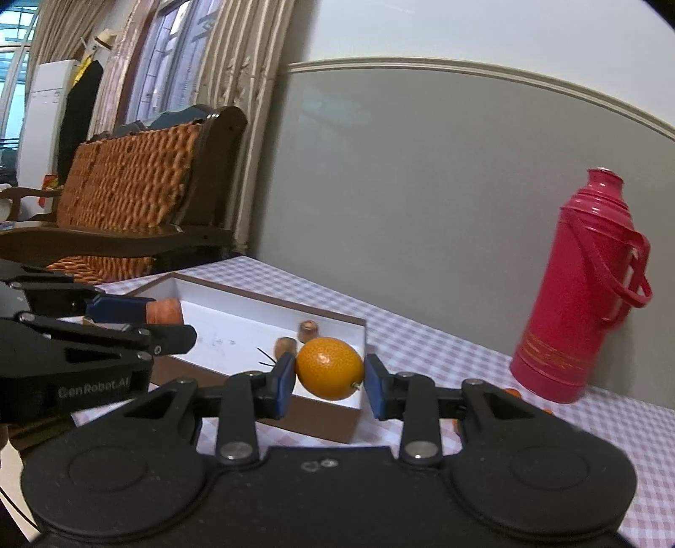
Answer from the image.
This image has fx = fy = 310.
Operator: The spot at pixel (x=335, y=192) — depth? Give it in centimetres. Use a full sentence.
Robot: The camera sees the spot at pixel (x=335, y=192) at a depth of 71.6 centimetres.
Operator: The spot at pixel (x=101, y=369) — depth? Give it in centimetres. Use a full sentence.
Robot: The camera sees the spot at pixel (x=101, y=369) at a depth of 9.1 centimetres.
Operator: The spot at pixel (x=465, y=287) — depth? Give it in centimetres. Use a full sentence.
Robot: The camera sees the spot at pixel (x=465, y=287) at a depth of 59.1 centimetres.
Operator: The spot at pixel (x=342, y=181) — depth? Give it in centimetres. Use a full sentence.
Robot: The camera sees the spot at pixel (x=342, y=181) at a depth of 70.0 centimetres.
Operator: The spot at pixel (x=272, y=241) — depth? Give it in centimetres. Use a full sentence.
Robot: The camera sees the spot at pixel (x=272, y=241) at a depth of 83.8 centimetres.
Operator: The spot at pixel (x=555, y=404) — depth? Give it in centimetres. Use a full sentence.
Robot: The camera sees the spot at pixel (x=555, y=404) at a depth of 37.4 centimetres.
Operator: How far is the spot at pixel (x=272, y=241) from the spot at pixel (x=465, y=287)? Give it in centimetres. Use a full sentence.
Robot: A string stretched from the spot at pixel (x=272, y=241) to the spot at pixel (x=465, y=287) would measure 50.8 centimetres.
